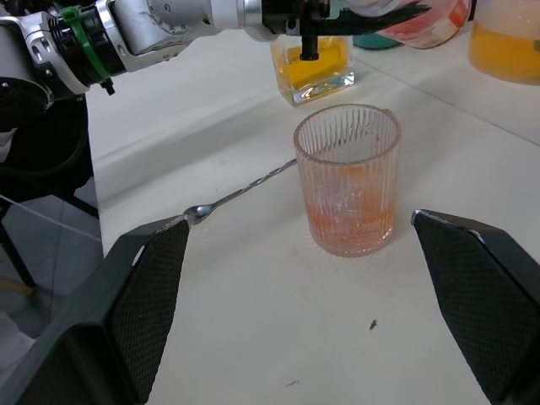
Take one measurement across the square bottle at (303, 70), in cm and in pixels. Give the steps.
Physical size: about 9.8 cm
Endpoints: (275, 73), (352, 67)
Apparent size = sqrt((352 - 275)^2 + (73 - 67)^2) = 77 px
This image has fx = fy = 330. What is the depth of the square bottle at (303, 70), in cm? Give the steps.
Depth = focal length * physical size / apparent size = 330 * 9.8 / 77 = 42.0 cm
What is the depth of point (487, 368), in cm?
7.1
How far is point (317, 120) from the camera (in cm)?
24.0
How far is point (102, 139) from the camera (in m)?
0.460
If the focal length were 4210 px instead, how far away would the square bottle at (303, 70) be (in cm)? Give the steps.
Depth = focal length * physical size / apparent size = 4210 * 9.8 / 77 = 535.8 cm
